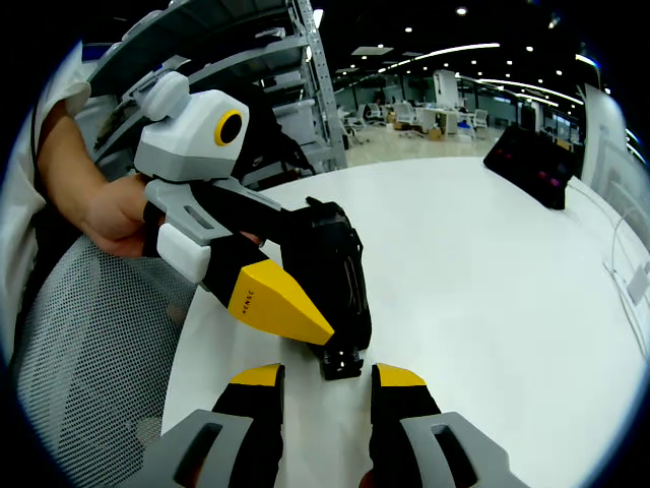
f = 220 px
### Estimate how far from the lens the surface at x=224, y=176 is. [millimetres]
~156 mm

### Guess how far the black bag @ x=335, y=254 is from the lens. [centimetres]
~11.7 cm

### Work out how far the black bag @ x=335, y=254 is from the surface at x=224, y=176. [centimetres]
~11.9 cm

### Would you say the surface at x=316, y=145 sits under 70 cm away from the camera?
Nope

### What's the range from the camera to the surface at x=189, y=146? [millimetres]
~95 mm

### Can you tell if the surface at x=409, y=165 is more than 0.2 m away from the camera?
Yep

